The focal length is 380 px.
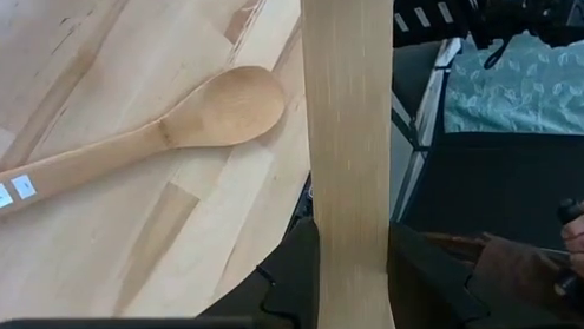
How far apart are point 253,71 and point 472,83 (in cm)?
226.0

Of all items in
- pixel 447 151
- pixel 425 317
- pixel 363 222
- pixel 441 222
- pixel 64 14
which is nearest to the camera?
pixel 425 317

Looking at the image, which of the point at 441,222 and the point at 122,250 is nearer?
the point at 122,250

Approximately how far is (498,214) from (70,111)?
5.927 feet

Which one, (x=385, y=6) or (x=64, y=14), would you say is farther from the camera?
(x=64, y=14)

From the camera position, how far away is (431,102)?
237.7 cm

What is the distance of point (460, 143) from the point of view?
6.872 feet

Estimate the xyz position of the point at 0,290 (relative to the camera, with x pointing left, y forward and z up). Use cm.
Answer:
(16.7, 22.6, -7.3)

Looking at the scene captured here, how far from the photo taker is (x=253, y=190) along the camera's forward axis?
35.3cm

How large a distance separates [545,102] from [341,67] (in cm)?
220.4

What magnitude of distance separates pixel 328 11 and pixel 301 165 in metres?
0.312

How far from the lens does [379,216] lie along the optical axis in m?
0.101

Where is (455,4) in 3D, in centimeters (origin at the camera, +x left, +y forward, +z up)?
(-27.7, 63.5, 27.1)

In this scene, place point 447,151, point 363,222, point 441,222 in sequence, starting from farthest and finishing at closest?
point 447,151, point 441,222, point 363,222

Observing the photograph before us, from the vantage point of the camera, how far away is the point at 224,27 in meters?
0.325

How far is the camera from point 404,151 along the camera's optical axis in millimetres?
2217

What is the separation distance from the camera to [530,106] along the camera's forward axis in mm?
1910

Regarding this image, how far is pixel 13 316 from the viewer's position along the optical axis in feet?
0.755

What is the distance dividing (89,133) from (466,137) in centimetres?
215.7

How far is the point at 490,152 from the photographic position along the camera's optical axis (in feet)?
6.303

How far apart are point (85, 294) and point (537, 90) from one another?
7.382 feet

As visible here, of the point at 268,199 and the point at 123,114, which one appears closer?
the point at 123,114

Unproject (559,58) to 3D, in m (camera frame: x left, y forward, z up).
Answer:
(-1.414, 1.934, 0.562)
